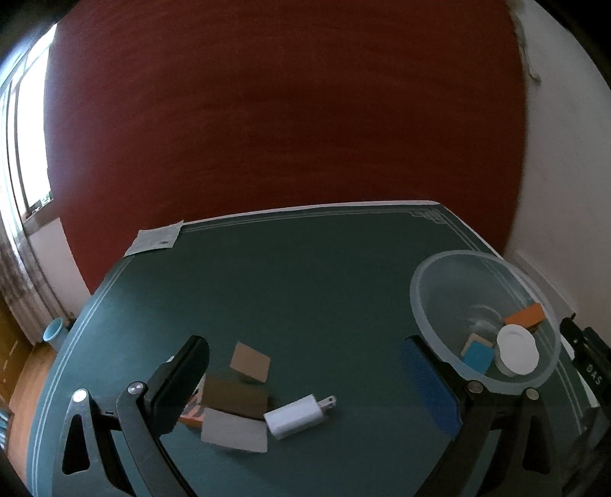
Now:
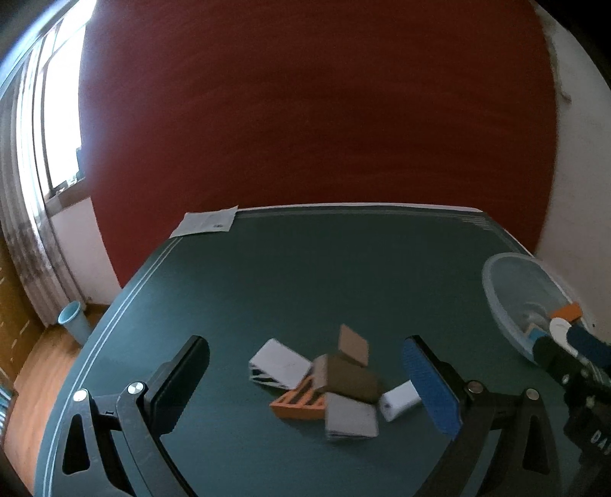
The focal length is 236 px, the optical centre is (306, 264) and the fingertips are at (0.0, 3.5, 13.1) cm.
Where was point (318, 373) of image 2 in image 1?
[200, 390]
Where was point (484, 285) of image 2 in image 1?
[410, 291]
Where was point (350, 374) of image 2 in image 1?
[232, 391]
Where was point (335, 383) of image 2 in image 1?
[211, 400]
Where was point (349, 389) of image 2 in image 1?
[229, 405]
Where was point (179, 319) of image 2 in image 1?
[124, 336]
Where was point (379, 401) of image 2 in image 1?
[266, 418]
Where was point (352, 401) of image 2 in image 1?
[235, 417]
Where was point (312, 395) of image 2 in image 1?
[198, 409]
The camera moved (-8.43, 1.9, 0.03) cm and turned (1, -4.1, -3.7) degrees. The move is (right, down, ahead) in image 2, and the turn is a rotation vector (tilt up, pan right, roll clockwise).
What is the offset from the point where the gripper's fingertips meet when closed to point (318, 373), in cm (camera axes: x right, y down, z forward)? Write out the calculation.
In image 1: (200, 390)
Lens distortion: too large to triangulate
Depth ~ 15.1 cm
Right of the camera ~ 0.8 cm
Down from the camera ~ 7.6 cm
Offset = (right, down, depth) - fingertips = (0.8, 7.6, 15.1) - (0.0, 3.5, 13.1) = (0.8, 4.1, 2.0) cm
Between the fingers? no
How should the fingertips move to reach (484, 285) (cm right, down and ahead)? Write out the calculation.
In image 1: (410, 291)
Lens distortion: too large to triangulate
Depth ~ 21.9 cm
Right of the camera ~ 21.0 cm
Down from the camera ~ 2.6 cm
Offset = (right, down, depth) - fingertips = (21.0, 2.6, 21.9) - (0.0, 3.5, 13.1) = (21.0, -0.9, 8.8) cm
Between the fingers? no
